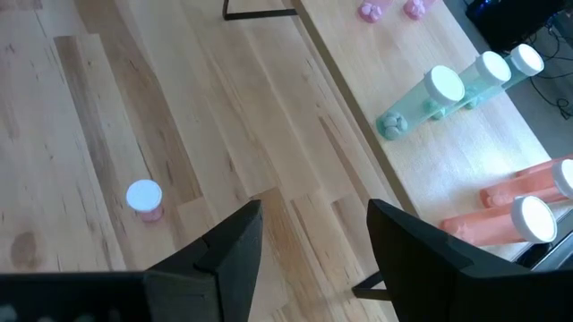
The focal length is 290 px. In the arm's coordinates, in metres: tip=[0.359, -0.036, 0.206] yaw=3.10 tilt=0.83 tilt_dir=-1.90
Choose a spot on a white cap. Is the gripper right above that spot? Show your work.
White cap: pixel (532, 215)
Where the gripper would land: (239, 263)
Error right in the image ≈ 0.132 m
Error up in the image ≈ 0.011 m
Image right, in the arm's axes = (cos(yaw), sin(yaw)) = (cos(3.10), sin(3.10)) = (-0.999, 0.042)
Image up, in the arm's axes = (-sin(yaw), cos(yaw)) = (-0.042, -0.999)
Move = error right * image right + error up * image up = 0.132 * (-0.999, 0.042) + 0.011 * (-0.042, -0.999) = (-0.132, -0.005) m
New position = tip + move = (0.359, -0.036) + (-0.132, -0.005) = (0.227, -0.041) m
Distance to move = sqrt((-0.132)^2 + (-0.005)^2) = 0.132 m
Lined up (within 0.02 m)? 0.132 >= 0.02, so no
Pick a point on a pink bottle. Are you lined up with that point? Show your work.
Pink bottle: pixel (516, 223)
Where the gripper would land: (239, 263)
Error right in the image ≈ 0.125 m
Error up in the image ≈ 0.007 m
Image right, in the arm's axes = (cos(yaw), sin(yaw)) = (cos(3.10), sin(3.10)) = (-0.999, 0.042)
Image up, in the arm's axes = (-sin(yaw), cos(yaw)) = (-0.042, -0.999)
Move = error right * image right + error up * image up = 0.125 * (-0.999, 0.042) + 0.007 * (-0.042, -0.999) = (-0.125, -0.002) m
New position = tip + move = (0.359, -0.036) + (-0.125, -0.002) = (0.234, -0.038) m
Distance to move = sqrt((-0.125)^2 + (-0.002)^2) = 0.125 m
Lined up (within 0.02 m)? 0.125 >= 0.02, so no
